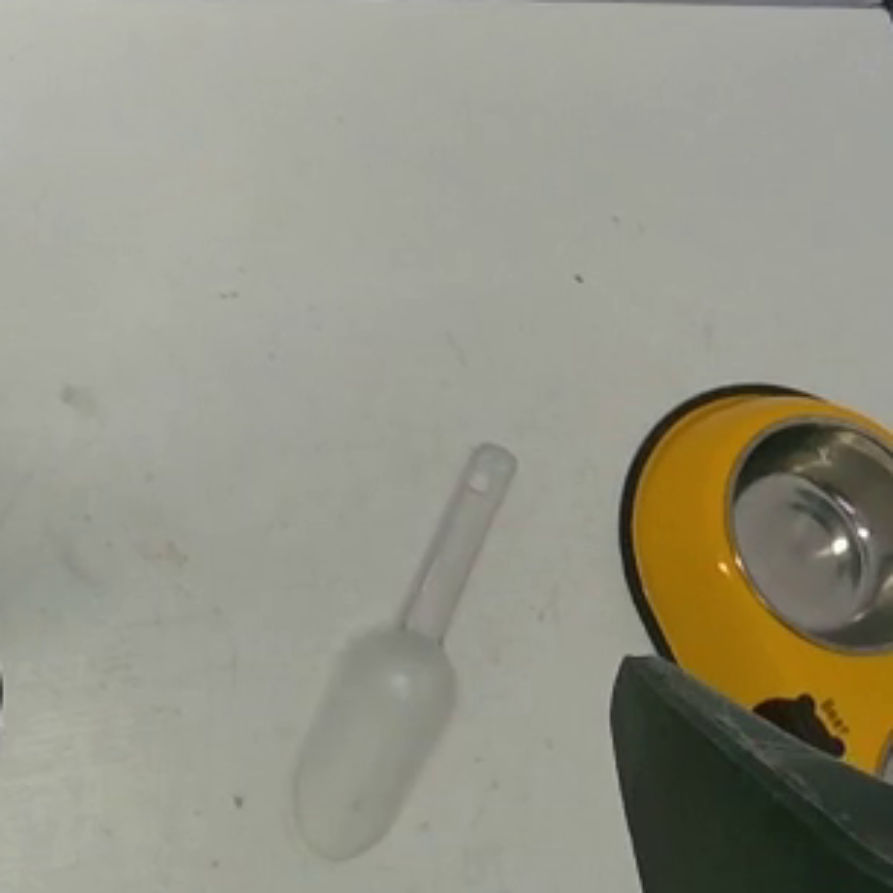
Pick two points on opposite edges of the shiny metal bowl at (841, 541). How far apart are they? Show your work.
Real span: about 12.7 cm
Edges: (839, 424), (839, 646)
Span in pixels = 646 - 424 = 222 px
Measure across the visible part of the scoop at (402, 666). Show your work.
Real span: about 24.1 cm
Edges: (322, 856), (495, 448)
Span in pixels = sqrt((495 - 322)^2 + (856 - 448)^2) = 443 px
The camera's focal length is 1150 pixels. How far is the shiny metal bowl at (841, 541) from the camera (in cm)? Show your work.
Depth = focal length * real span / span in pixels = 1150 * 12.7 / 222 = 65.8 cm
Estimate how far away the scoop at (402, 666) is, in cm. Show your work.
Depth = focal length * real span / span in pixels = 1150 * 24.1 / 443 = 62.6 cm
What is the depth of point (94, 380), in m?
0.601
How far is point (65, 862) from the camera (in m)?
0.528
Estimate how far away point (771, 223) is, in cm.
74.3
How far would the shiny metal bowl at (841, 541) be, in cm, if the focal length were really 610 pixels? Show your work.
Depth = focal length * real span / span in pixels = 610 * 12.7 / 222 = 34.9 cm
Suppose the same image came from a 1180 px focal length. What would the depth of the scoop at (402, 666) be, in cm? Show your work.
Depth = focal length * real span / span in pixels = 1180 * 24.1 / 443 = 64.2 cm
